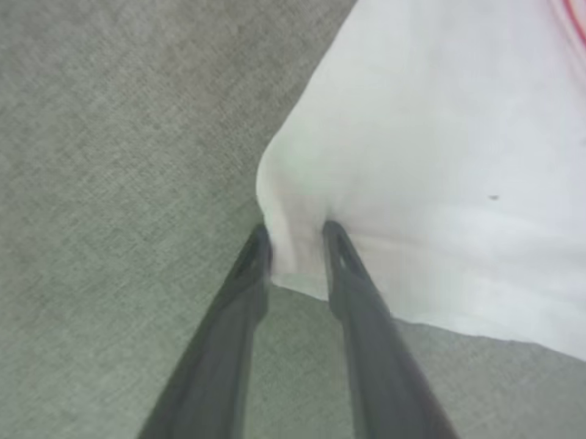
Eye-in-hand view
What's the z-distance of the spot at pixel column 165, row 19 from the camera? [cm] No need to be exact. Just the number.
7

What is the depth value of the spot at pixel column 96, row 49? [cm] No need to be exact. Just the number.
7

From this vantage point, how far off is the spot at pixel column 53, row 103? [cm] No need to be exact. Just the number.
8

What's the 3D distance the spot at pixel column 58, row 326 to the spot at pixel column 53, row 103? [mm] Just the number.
70

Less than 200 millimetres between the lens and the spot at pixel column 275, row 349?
Yes

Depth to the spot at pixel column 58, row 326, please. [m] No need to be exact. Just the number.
0.10

